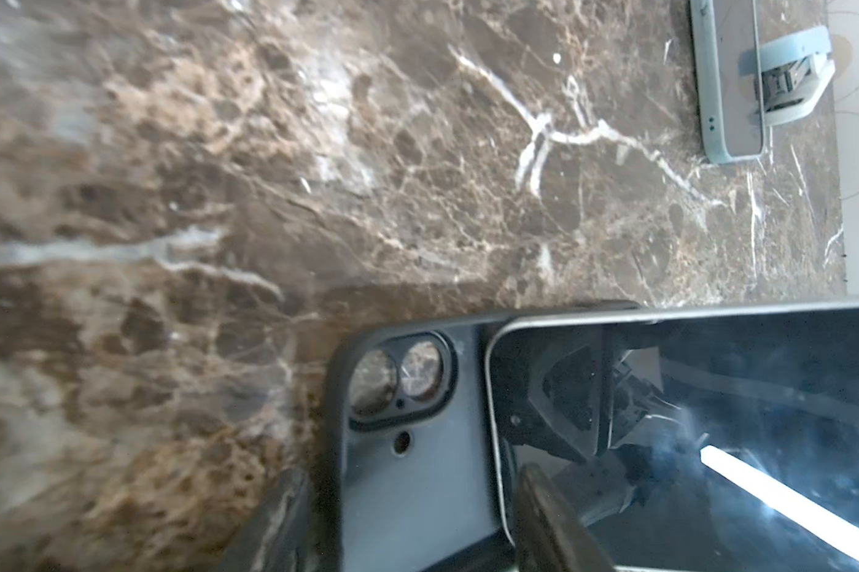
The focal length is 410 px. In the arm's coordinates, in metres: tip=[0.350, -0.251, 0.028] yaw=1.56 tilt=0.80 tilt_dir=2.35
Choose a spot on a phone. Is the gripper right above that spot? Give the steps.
Phone: pixel (750, 430)
Where the gripper would land: (368, 469)
Error right in the picture ≈ 0.080 m
Error up in the picture ≈ 0.009 m
Picture right, in the arm's axes = (cos(yaw), sin(yaw)) = (cos(1.56), sin(1.56)) = (0.011, 1.000)
Picture up, in the arm's axes = (-sin(yaw), cos(yaw)) = (-1.000, 0.011)
Move = error right × picture right + error up × picture up = 0.080 × (0.011, 1.000) + 0.009 × (-1.000, 0.011) = (-0.008, 0.080) m
Goal = tip + move = (0.350, -0.251) + (-0.008, 0.080) = (0.342, -0.171) m
Length of the move = √((-0.008)² + 0.080²) = 0.080 m
Lined up (within 0.02 m)? 0.080 ≥ 0.02, so no
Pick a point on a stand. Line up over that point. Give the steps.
Stand: pixel (796, 79)
Where the gripper would land: (368, 469)
Error right in the picture ≈ 0.316 m
Error up in the picture ≈ 0.173 m
Picture right, in the arm's axes = (cos(yaw), sin(yaw)) = (cos(1.56), sin(1.56)) = (0.011, 1.000)
Picture up, in the arm's axes = (-sin(yaw), cos(yaw)) = (-1.000, 0.011)
Move = error right × picture right + error up × picture up = 0.316 × (0.011, 1.000) + 0.173 × (-1.000, 0.011) = (-0.170, 0.318) m
Goal = tip + move = (0.350, -0.251) + (-0.170, 0.318) = (0.180, 0.067) m
Length of the move = √((-0.170)² + 0.318²) = 0.361 m
Lined up to begin with (within 0.02 m)? 0.361 ≥ 0.02, so no
